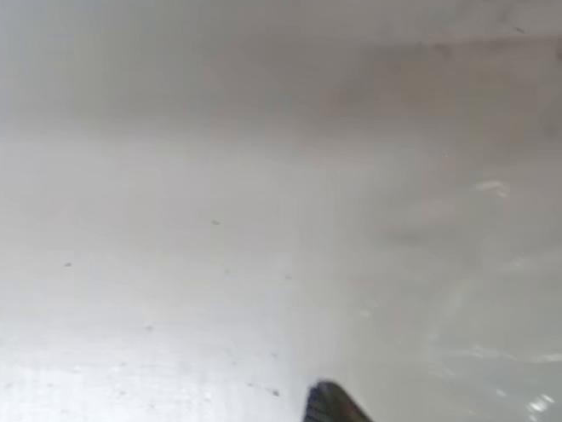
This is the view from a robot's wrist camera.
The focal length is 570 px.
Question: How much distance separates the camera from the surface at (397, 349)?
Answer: 9 in

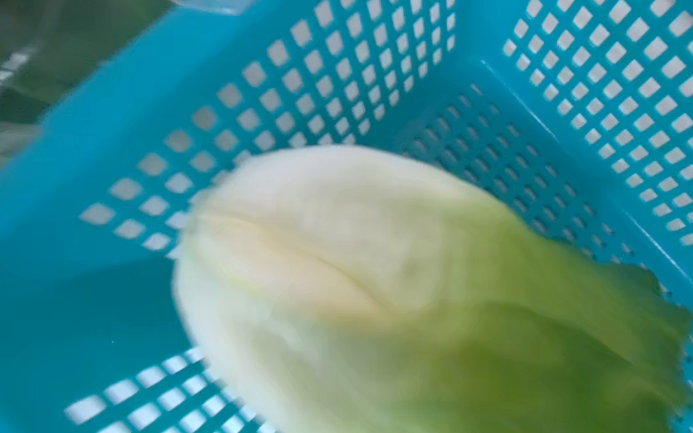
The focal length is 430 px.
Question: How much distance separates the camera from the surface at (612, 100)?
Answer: 8 in

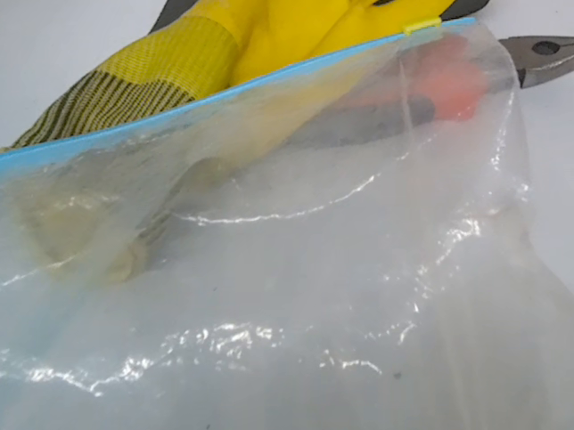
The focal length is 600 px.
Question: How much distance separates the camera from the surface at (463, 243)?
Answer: 9 in

